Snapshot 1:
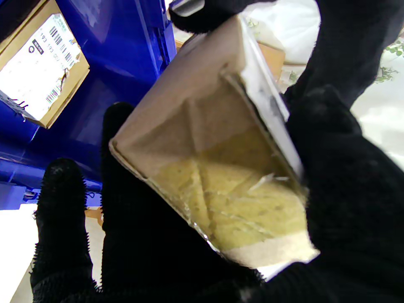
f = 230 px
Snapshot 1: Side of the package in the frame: left.
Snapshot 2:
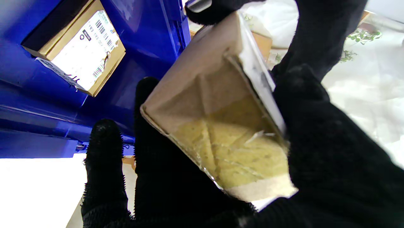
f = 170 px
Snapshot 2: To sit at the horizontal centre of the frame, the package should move right.
